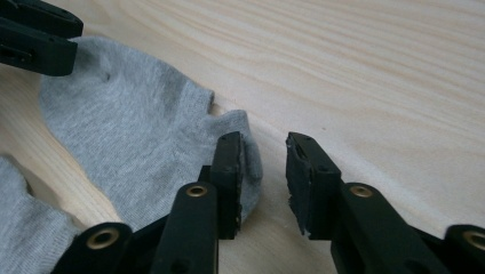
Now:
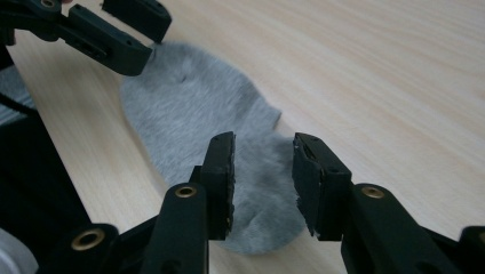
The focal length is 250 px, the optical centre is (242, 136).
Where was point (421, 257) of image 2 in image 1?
on the gripper
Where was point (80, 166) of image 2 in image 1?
out of view
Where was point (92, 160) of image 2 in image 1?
out of view
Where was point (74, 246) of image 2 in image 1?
on the gripper
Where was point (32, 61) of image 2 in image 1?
out of view
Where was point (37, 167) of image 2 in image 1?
out of view
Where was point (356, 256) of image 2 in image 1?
on the gripper
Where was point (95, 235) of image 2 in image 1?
on the gripper
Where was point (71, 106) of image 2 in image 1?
out of view
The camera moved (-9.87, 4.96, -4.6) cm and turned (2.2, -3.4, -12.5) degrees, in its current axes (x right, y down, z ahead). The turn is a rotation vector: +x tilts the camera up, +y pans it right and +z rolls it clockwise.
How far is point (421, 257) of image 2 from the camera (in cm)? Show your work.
Same point in image 1: it moves with the camera, so can't triangulate
Estimated depth ≈ 4.8 cm
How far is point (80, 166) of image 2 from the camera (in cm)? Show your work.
Same point in image 1: out of view, so can't triangulate
Estimated depth ≈ 16.9 cm
